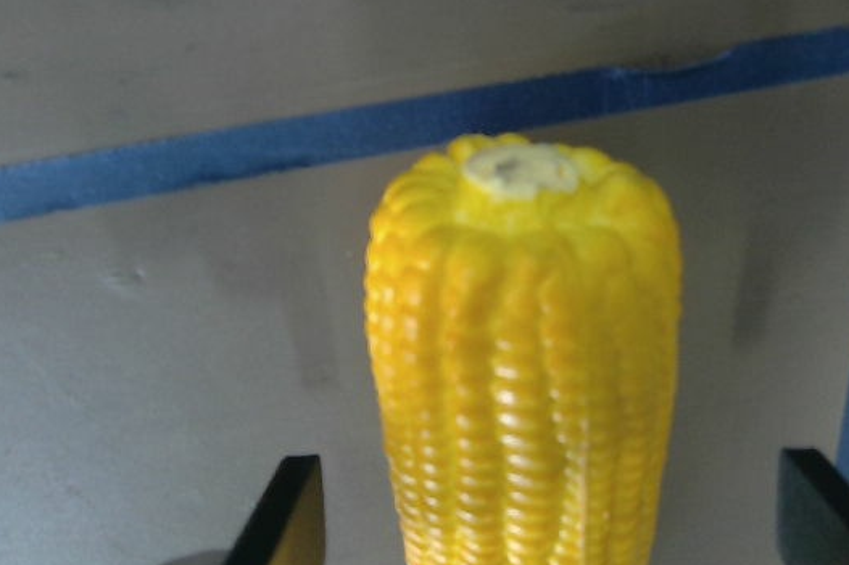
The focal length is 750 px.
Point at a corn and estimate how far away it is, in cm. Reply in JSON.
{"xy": [522, 280], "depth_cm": 10.1}
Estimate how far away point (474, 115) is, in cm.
13.4
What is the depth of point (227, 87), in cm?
12.3
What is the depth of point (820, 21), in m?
0.138
